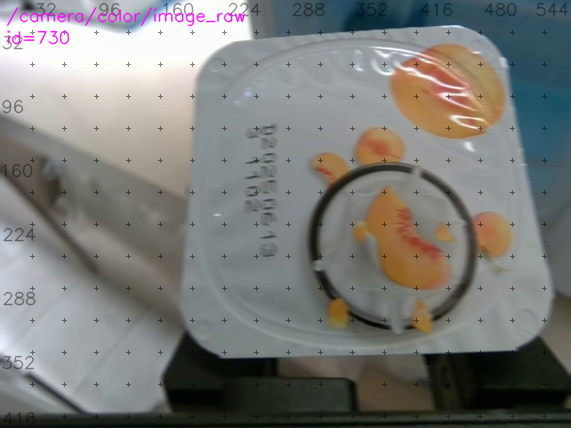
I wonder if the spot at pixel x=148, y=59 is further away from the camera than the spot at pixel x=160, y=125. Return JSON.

{"value": true}

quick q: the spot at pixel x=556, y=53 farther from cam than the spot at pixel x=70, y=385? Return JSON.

{"value": false}

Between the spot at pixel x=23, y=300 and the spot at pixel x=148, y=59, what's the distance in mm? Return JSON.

{"value_mm": 1182}

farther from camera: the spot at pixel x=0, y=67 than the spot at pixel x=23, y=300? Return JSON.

{"value": false}

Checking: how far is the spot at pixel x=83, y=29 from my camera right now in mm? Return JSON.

{"value_mm": 936}

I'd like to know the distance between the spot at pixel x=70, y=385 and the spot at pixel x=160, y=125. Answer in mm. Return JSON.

{"value_mm": 1068}

